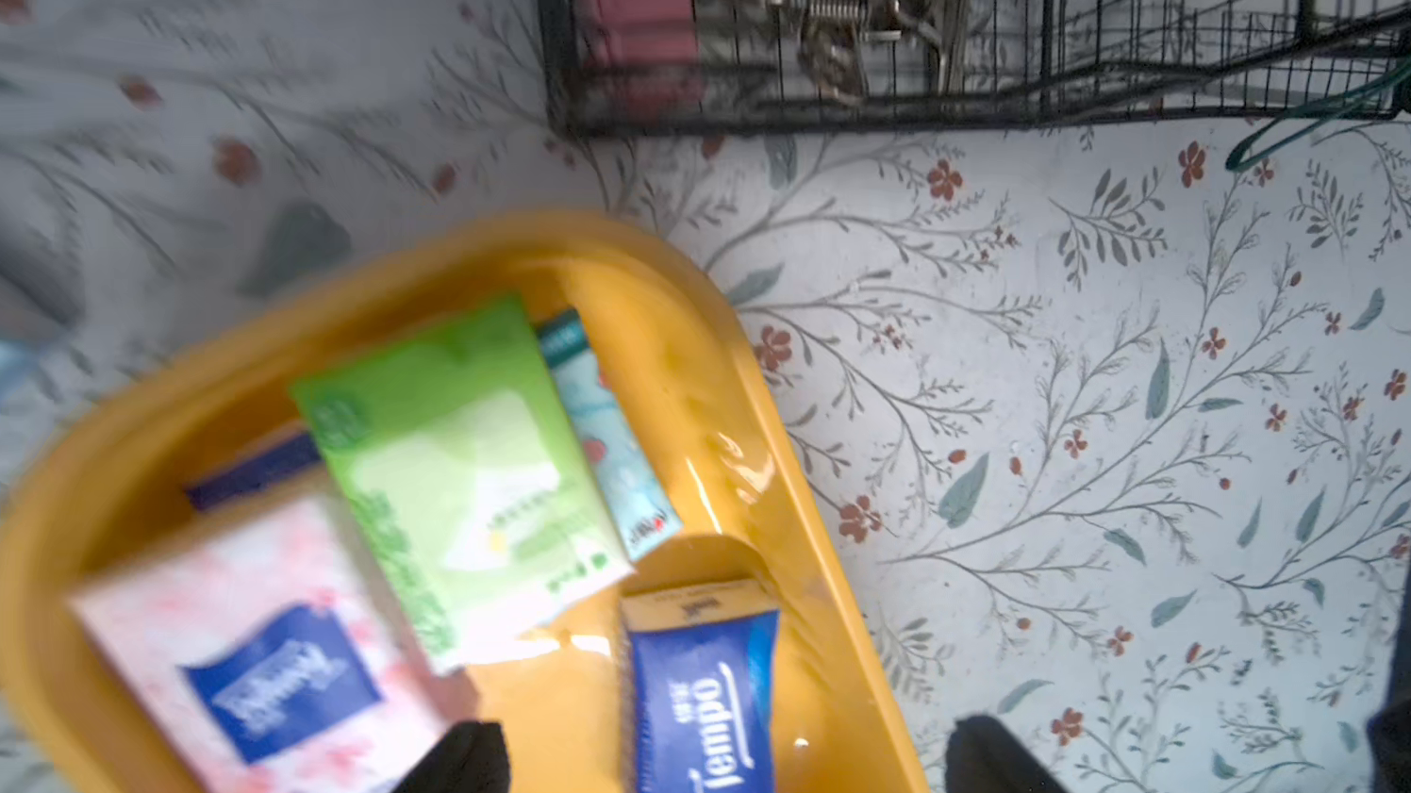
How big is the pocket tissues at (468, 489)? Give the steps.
Physical span ≈ 7.0 cm
Opposite edges: (404, 340), (529, 631)
Span in pixels = √((529 - 404)² + (631 - 340)²) = 317 px
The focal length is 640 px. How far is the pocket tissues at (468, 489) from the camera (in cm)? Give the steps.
Depth = focal length · physical span / span in pixels = 640 · 7.0 / 317 = 14.1 cm
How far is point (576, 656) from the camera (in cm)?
22.0
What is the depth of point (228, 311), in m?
0.177
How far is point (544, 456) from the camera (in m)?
0.148
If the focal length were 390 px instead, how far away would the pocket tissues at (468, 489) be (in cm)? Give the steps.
Depth = focal length · physical span / span in pixels = 390 · 7.0 / 317 = 8.6 cm
